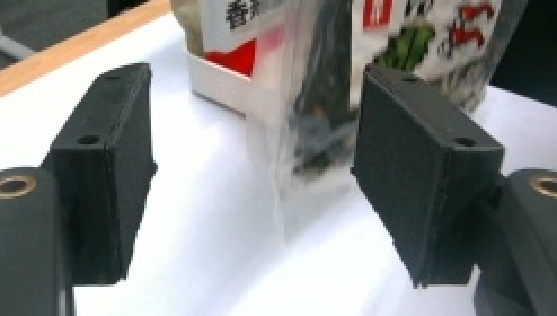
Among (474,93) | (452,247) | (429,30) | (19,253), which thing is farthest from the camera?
(474,93)

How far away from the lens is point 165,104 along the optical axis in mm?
479

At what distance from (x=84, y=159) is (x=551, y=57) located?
1012 millimetres

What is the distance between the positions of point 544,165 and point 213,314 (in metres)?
0.334

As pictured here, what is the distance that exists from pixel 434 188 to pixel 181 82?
455 mm

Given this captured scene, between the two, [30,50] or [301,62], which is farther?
[30,50]

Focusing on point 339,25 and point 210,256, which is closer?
point 339,25

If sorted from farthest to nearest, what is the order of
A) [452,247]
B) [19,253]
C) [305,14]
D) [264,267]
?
[264,267] → [305,14] → [452,247] → [19,253]

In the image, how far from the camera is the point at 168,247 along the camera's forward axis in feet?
1.152

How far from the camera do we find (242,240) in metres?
0.365

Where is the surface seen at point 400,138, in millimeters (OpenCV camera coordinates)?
(23, -4, 97)

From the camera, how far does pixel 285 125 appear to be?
0.222 meters

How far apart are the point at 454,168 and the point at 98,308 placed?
0.929ft

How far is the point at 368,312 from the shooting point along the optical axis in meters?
0.333

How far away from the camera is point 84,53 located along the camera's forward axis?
22.02 inches

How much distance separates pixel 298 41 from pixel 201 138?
262 mm

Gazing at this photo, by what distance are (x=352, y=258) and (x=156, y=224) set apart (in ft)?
0.479

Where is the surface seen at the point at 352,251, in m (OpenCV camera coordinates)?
(0.053, 0.068, 0.370)

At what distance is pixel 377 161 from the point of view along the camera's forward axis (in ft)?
0.350

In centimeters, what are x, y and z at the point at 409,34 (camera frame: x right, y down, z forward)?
(5.8, -5.6, 22.6)

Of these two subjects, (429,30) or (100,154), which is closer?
(100,154)

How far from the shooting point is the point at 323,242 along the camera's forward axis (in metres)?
0.372

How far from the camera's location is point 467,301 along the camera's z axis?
349 mm
